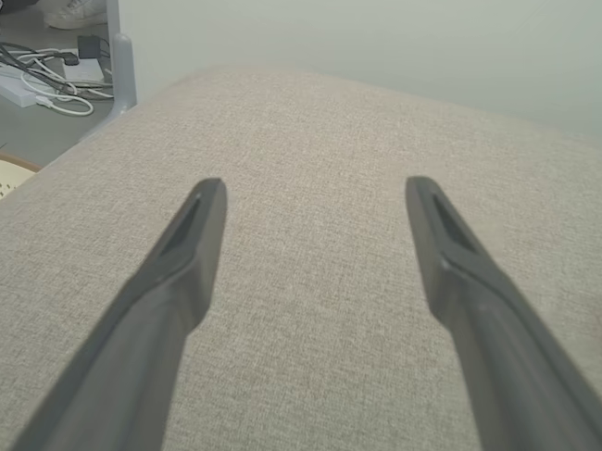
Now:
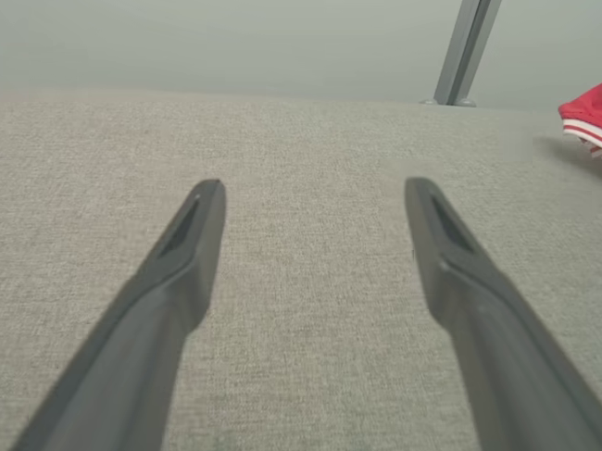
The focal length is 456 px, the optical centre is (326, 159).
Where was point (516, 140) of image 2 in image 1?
out of view
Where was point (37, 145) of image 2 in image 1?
[338, 107]
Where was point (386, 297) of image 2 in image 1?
[588, 243]
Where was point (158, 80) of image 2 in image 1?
[378, 90]
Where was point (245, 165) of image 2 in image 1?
[480, 147]
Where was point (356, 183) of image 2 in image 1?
[564, 176]
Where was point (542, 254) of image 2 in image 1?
out of view
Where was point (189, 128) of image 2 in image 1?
[434, 117]
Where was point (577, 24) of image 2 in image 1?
out of view
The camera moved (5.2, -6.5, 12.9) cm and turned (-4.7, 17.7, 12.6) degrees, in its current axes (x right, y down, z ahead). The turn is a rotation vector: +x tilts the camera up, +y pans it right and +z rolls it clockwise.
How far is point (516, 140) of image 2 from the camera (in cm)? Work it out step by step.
Same point in image 1: out of view, so can't triangulate
Depth ≈ 37.8 cm
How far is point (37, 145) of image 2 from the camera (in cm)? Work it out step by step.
Same point in image 1: (338, 107)
Lens distortion: small
With the camera's turn undone = (338, 107) rotated by (4.7, -17.7, -12.6) degrees = (177, 80)
Shift in x = 177 - 37 = 140 px
Pixels from centre = 177 - 326 = -149 px
Depth = (focal length * move right - pixels from centre * move ahead) / shift = (456 * 5.2 - (-149) * 12.9) / 140 = (2371.2 - (-1922.1)) / 140 = 4293.3 / 140 = 30.7 cm
